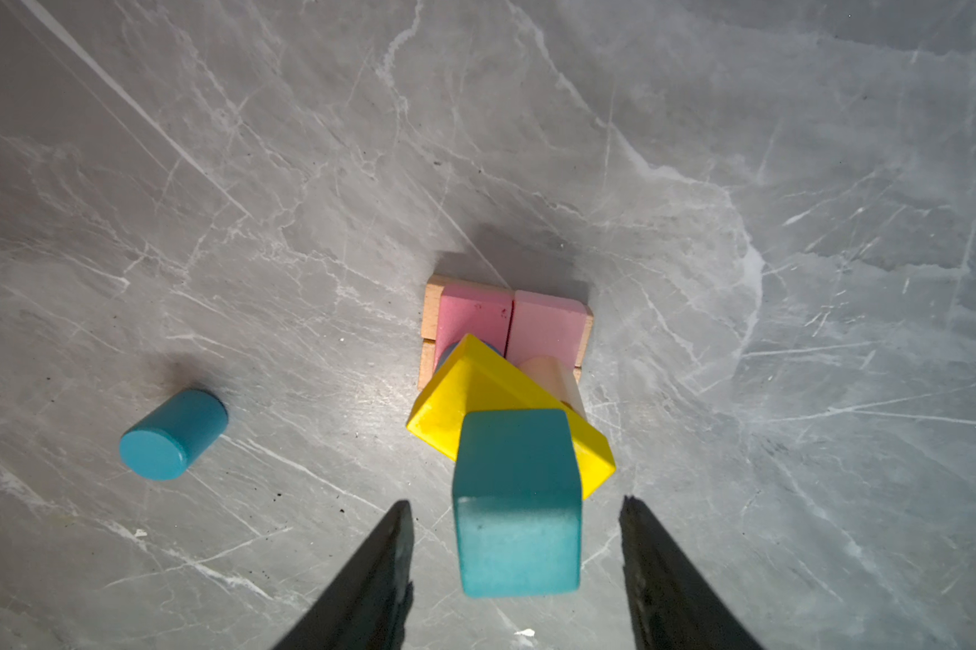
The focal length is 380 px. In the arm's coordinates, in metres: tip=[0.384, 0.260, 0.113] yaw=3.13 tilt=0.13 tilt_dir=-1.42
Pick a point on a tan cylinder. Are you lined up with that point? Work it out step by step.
Tan cylinder: at (543, 368)
Going straight down, the gripper lands at: (514, 520)
Offset right in the image ≈ 0.011 m
Offset up in the image ≈ 0.007 m
Image right, in the arm's axes = (cos(yaw), sin(yaw)) = (cos(3.13), sin(3.13)) = (-1.000, 0.012)
Image up, in the arm's axes = (-sin(yaw), cos(yaw)) = (-0.012, -1.000)
Move = offset right × image right + offset up × image up = 0.011 × (-1.000, 0.012) + 0.007 × (-0.012, -1.000) = (-0.011, -0.007) m
New position = tip + move = (0.384, 0.260) + (-0.011, -0.007) = (0.373, 0.253) m
Distance to move = √((-0.011)² + (-0.007)²) = 0.013 m
Lined up (within 0.02 m)? 0.013 < 0.02, so yes
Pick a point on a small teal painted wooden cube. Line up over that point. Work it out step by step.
Small teal painted wooden cube: at (517, 486)
Going straight down, the gripper lands at: (514, 520)
Offset right in the image ≈ 0.001 m
Offset up in the image ≈ 0.015 m
Image right, in the arm's axes = (cos(yaw), sin(yaw)) = (cos(3.13), sin(3.13)) = (-1.000, 0.012)
Image up, in the arm's axes = (-sin(yaw), cos(yaw)) = (-0.012, -1.000)
Move = offset right × image right + offset up × image up = 0.001 × (-1.000, 0.012) + 0.015 × (-0.012, -1.000) = (-0.001, -0.015) m
New position = tip + move = (0.384, 0.260) + (-0.001, -0.015) = (0.383, 0.245) m
Distance to move = √((-0.001)² + (-0.015)²) = 0.015 m
Lined up already (within 0.02 m)? 0.015 < 0.02, so yes
